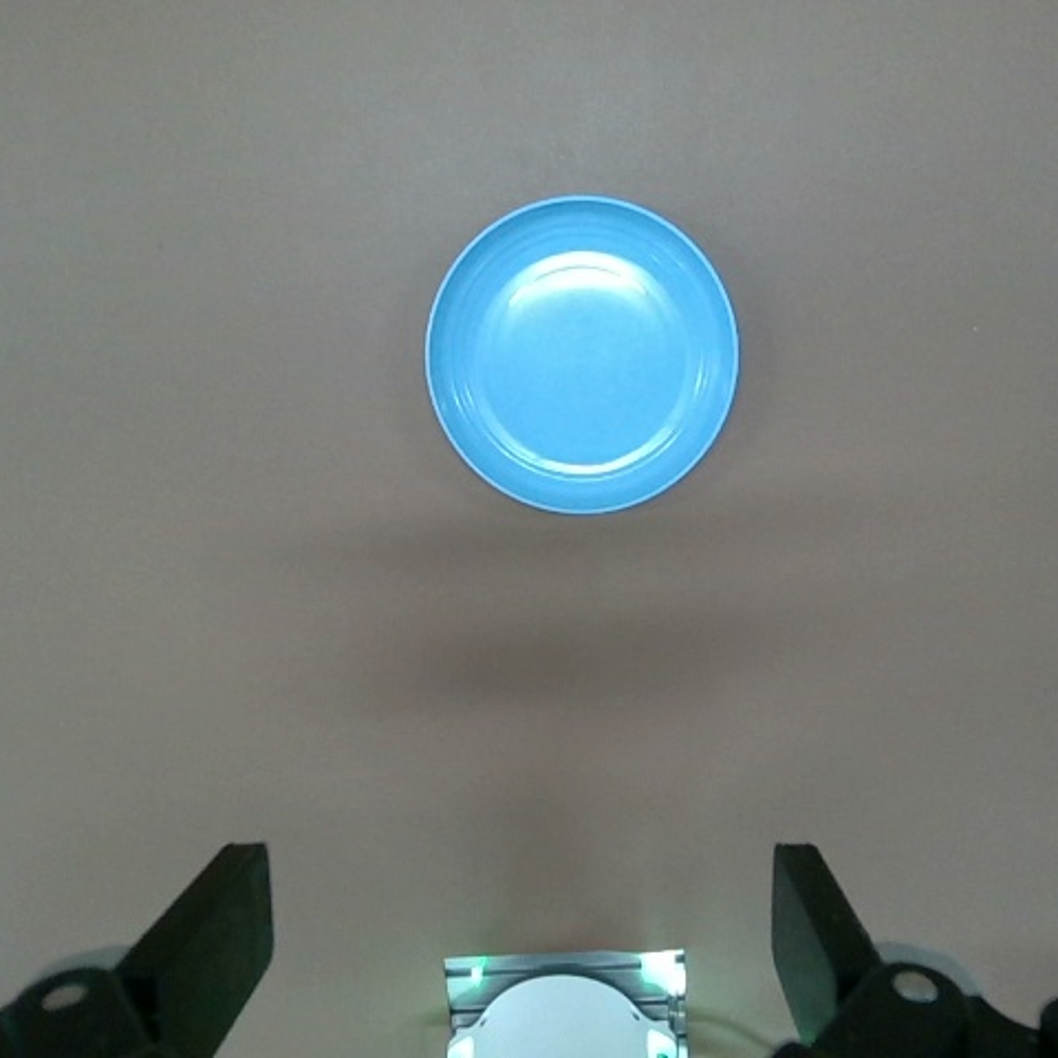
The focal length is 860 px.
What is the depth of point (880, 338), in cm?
55.8
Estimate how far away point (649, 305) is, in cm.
54.6
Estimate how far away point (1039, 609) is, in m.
0.608
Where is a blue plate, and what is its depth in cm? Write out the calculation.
Position in the image: (580, 351)
Opposite edges: (583, 197), (583, 514)
Size in pixels = 514 - 197 = 317 px
Physical size ≈ 19.7 cm
Distance = focal length · physical size / size in pixels = 860 · 19.7 / 317 = 53.4 cm
